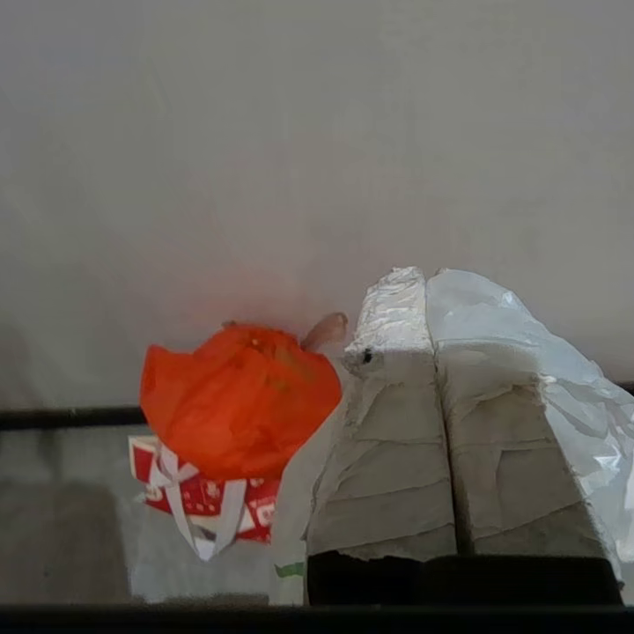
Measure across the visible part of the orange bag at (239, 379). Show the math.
Physical span ~ 19.2 cm
Opposite edges: (179, 456), (279, 331)
Span in the image = sqrt((279 - 179)**2 + (456 - 331)**2) = 160 px
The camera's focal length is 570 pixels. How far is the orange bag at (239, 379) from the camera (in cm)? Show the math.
Depth = focal length * physical span / span in the image = 570 * 19.2 / 160 = 68.4 cm
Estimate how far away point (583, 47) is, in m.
0.504
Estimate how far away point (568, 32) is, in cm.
49.2
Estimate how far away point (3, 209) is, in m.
0.620
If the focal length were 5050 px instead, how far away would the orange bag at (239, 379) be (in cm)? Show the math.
Depth = focal length * physical span / span in the image = 5050 * 19.2 / 160 = 606.0 cm
